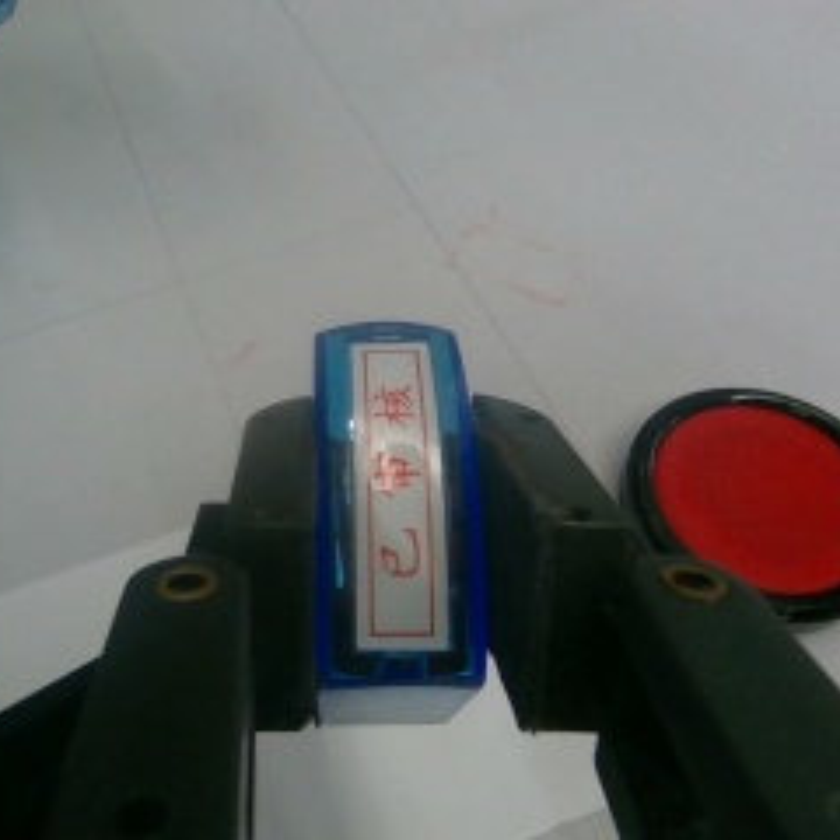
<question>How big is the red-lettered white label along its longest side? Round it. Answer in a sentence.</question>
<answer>Physically, the red-lettered white label is about 4 centimetres in length.</answer>
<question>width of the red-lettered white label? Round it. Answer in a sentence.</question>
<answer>To grasp the red-lettered white label, the gripper must open about 1 centimetre.</answer>
